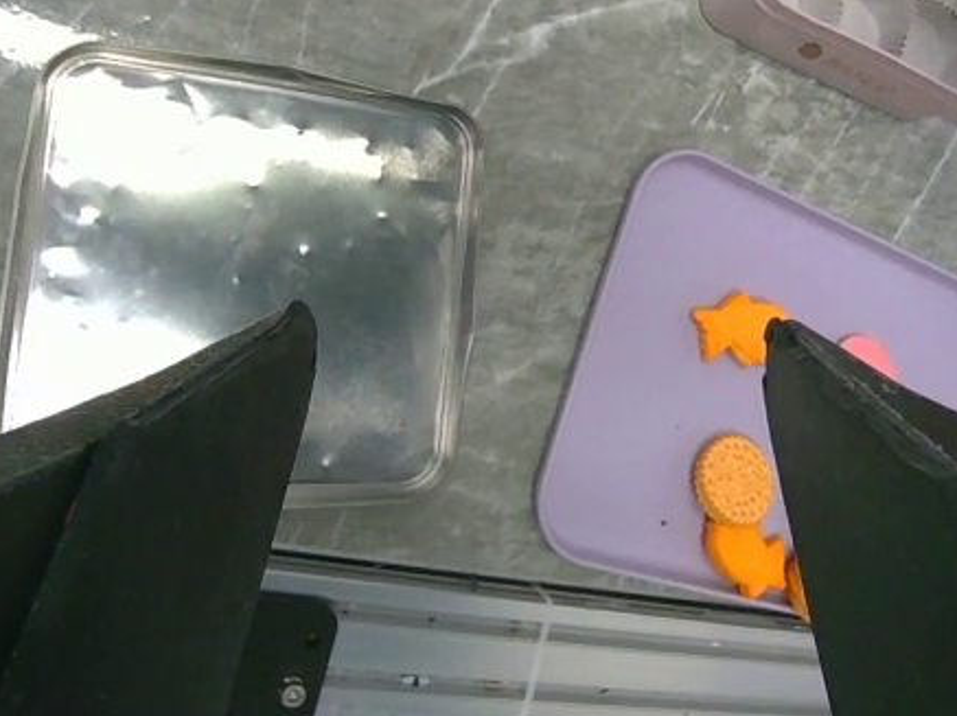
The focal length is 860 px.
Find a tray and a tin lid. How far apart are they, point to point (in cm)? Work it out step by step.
Tray: pixel (640, 333), depth ≈ 45.1 cm
Tin lid: pixel (235, 270), depth ≈ 36.9 cm
Gap across the image ≈ 18.5 cm
Depth gap = 45.1 - 36.9 = 8.2 cm
Total distance = √(gap across the image² + depth gap²) = √(18.5² + 8.2²) = 20.2 cm
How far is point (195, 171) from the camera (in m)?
0.362
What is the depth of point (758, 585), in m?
0.459
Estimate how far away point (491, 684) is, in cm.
41.5
